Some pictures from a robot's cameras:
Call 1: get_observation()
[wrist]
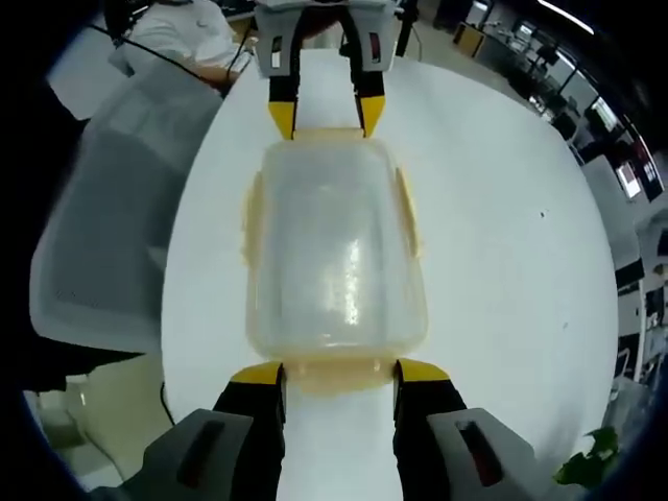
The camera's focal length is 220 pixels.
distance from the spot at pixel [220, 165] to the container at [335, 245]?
8.0 inches
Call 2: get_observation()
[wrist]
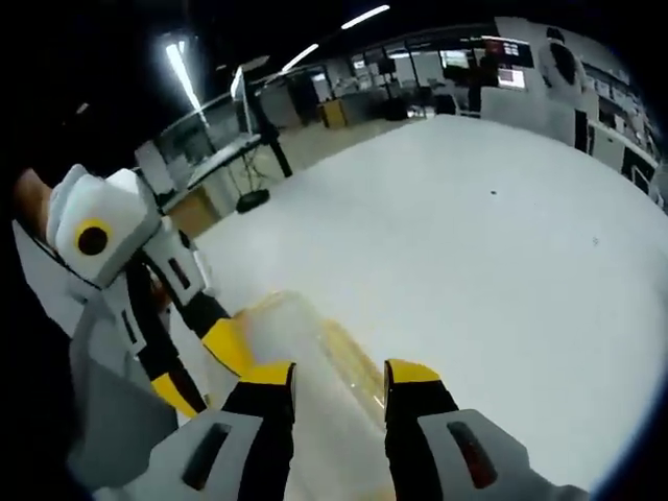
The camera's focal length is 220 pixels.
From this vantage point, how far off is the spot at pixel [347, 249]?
12.2 inches
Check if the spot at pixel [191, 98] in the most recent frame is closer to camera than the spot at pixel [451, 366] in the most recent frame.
no
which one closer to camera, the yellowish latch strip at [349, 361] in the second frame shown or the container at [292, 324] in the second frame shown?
the yellowish latch strip
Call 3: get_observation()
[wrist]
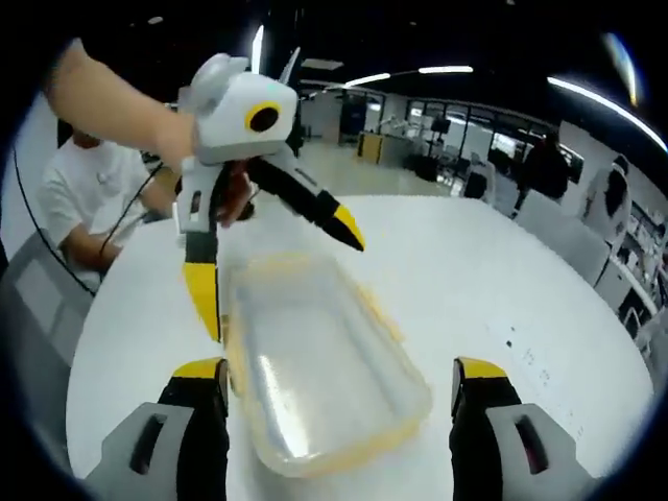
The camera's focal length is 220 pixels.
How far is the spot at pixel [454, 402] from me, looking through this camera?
3.0 inches
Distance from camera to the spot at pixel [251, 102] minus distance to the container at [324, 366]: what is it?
-3.0 inches
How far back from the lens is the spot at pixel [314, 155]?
168.9 inches
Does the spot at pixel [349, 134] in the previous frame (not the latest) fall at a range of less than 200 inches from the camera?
yes
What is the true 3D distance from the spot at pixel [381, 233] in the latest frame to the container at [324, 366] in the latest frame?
11.6 inches
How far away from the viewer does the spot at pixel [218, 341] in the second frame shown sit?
4.4 inches
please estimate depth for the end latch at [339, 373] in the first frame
4.4 inches
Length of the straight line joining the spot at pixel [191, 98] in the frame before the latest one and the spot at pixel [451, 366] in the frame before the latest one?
224.5 inches
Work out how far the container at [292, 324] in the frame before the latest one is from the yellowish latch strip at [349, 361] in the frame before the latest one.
3.3 inches
